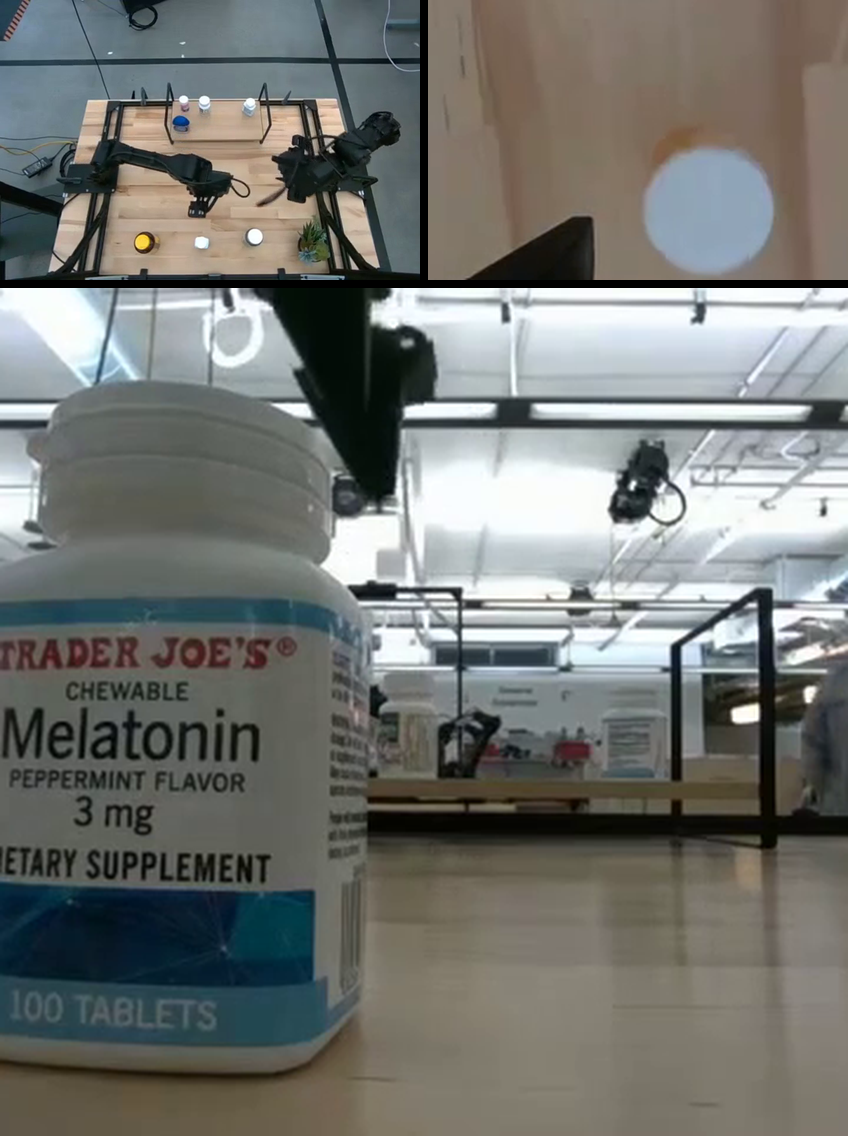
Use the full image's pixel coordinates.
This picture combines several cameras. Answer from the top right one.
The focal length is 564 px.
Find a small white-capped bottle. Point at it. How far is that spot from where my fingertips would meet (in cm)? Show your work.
Where the fingertips would meet: at (749, 250), depth ~ 11.0 cm
Small white-capped bottle: at (709, 206), depth ~ 19.4 cm
Forward = object depth - fingertip depth = 19.4 - 11.0 = 8.4 cm
Right of the fingertips ~ -0.6 cm
Down from the fingertips ~ 0.0 cm
Straight-line distance = sqrt(forward**2 + right**2 + down**2) = sqrt(8.4**2 + (-0.6)**2 + 0.0**2) = 8.4 cm
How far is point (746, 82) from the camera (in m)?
0.254
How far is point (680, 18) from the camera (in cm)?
24.7
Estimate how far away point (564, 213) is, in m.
0.257
